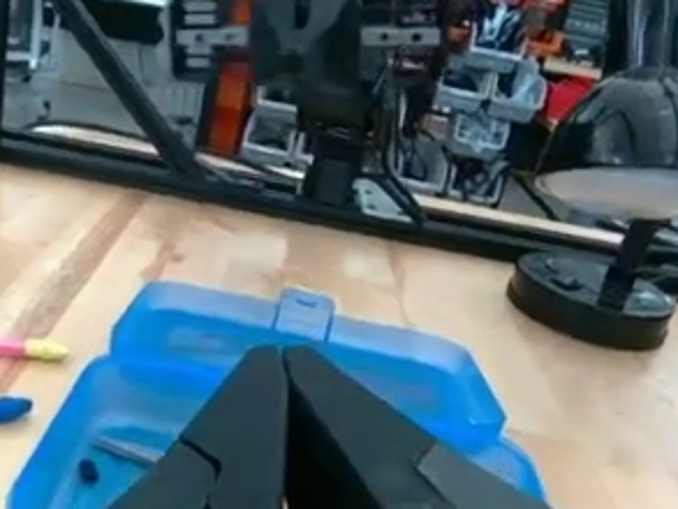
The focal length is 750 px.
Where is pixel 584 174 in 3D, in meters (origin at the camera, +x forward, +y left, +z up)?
(0.510, -0.152, 0.051)

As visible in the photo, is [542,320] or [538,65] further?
[538,65]

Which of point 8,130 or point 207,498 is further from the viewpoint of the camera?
point 8,130

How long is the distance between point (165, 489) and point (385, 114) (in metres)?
0.67

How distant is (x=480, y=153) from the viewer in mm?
2272

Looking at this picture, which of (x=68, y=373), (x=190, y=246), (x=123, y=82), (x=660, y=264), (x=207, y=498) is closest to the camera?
(x=207, y=498)

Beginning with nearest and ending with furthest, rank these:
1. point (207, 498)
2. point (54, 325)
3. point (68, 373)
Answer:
1. point (207, 498)
2. point (68, 373)
3. point (54, 325)

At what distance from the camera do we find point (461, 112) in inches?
87.20

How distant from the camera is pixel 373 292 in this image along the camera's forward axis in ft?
2.05

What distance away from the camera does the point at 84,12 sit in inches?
26.41

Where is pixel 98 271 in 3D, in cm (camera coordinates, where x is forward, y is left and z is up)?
(53.7, 17.9, -1.3)

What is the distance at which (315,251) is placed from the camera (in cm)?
68.6

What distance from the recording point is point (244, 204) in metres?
0.74

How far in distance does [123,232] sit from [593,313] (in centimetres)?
38.3

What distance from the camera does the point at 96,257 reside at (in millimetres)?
557

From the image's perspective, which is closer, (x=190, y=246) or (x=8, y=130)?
(x=190, y=246)

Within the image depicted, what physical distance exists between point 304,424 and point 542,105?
2267 mm

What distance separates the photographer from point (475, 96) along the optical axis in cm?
219.4

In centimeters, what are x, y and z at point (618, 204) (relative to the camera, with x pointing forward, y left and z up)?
(52.6, -17.8, 3.3)

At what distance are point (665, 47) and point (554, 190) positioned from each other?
11.3cm

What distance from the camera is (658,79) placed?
0.52 metres

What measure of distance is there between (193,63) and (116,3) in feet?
10.14
